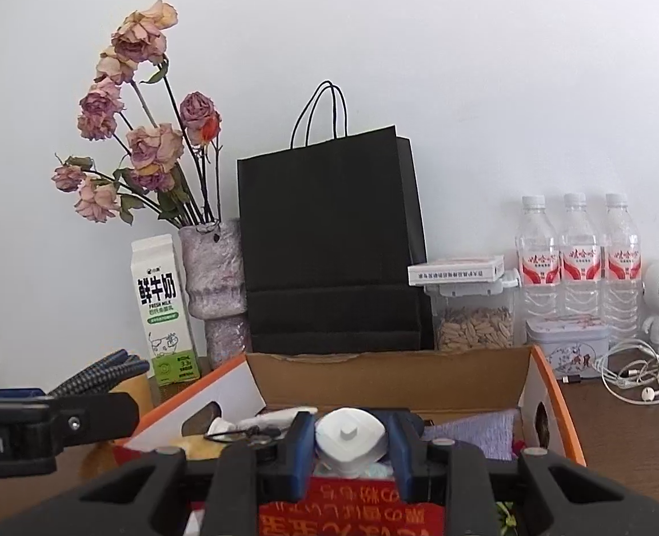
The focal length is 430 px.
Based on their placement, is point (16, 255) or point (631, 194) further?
point (16, 255)

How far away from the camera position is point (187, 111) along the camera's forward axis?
54.0cm

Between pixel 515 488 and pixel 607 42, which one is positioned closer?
pixel 515 488

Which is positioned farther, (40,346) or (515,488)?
(40,346)

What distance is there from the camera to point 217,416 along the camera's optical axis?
1.349 ft

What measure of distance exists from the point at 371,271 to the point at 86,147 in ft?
2.62

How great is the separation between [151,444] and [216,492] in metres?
0.30

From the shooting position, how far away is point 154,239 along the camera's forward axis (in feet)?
2.15

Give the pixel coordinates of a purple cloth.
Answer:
(471, 433)

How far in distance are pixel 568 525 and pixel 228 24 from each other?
2.870 ft

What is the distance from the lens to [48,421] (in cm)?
10.1

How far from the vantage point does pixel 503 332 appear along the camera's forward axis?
491 mm

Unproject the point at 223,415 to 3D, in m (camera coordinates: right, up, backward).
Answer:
(-0.113, -0.152, -0.419)

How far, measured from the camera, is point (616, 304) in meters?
0.49

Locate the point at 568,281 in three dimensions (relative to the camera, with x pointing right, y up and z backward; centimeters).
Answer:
(32.6, -1.0, -51.7)

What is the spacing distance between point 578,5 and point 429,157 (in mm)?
372

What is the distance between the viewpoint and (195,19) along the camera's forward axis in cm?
74.1

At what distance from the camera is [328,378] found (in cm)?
45.9

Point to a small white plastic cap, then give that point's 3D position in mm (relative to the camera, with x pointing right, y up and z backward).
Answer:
(348,437), at (5, -52, -123)
